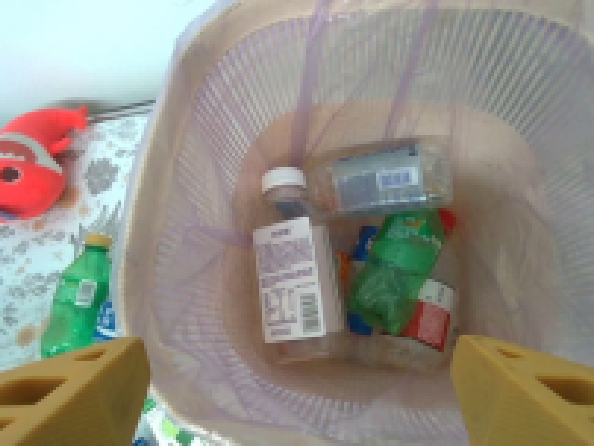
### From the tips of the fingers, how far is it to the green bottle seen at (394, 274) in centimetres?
25.1

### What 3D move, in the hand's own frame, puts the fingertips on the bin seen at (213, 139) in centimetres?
left by 5.7; up by 1.3; forward by 17.7

